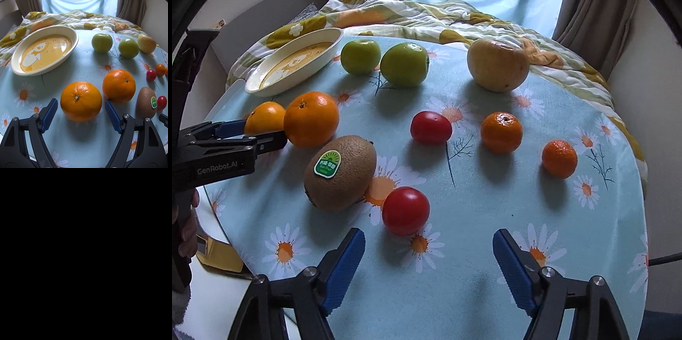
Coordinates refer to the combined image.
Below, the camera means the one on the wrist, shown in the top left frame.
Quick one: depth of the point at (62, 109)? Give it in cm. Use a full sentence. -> The depth of the point at (62, 109) is 10.0 cm.
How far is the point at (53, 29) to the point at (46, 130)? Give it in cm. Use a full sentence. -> The actual distance between the point at (53, 29) and the point at (46, 130) is close to 27.7 cm.
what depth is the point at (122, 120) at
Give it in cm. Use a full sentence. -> The depth of the point at (122, 120) is 6.9 cm.
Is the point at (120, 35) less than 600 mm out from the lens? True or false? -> True
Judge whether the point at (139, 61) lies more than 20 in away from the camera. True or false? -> False
